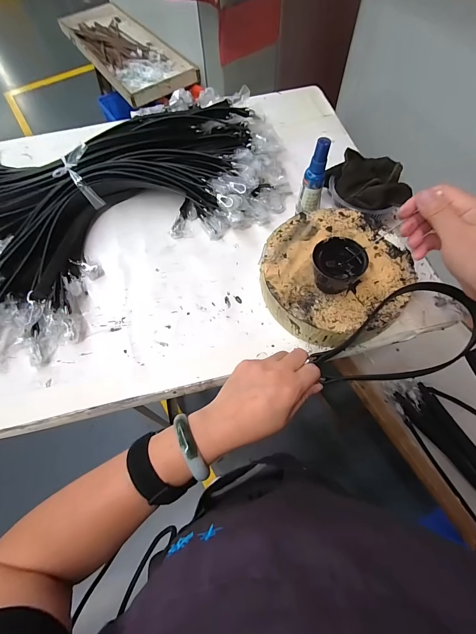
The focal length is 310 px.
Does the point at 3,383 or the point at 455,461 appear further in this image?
the point at 455,461

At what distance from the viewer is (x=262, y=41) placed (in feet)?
2.809

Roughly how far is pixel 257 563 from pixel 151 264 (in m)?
0.415

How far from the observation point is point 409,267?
0.405 m

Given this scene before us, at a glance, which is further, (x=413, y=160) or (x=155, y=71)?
(x=155, y=71)

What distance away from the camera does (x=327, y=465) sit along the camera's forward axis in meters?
1.208

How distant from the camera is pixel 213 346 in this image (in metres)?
0.425

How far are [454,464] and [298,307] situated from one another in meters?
0.682

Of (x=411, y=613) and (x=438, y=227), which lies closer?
(x=411, y=613)

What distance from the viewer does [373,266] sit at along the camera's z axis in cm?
40.7

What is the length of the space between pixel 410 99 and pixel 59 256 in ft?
3.001

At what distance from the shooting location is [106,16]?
189.4 cm

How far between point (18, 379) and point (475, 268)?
0.540 meters

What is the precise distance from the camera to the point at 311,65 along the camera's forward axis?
1178 mm

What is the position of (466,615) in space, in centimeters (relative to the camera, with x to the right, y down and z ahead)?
(11.9, 15.6, 15.9)

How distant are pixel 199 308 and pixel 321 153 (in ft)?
0.900

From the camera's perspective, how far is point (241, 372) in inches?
12.33

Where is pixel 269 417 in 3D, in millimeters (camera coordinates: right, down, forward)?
(29, 94, 287)

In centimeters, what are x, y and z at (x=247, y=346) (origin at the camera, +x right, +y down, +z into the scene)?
(1.3, 4.1, 42.3)

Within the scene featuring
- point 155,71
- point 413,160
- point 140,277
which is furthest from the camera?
point 155,71

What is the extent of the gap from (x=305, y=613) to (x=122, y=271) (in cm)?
45.6

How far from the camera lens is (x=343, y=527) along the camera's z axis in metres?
0.205

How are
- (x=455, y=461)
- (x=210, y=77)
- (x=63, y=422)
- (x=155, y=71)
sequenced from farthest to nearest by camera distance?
(x=155, y=71)
(x=210, y=77)
(x=455, y=461)
(x=63, y=422)
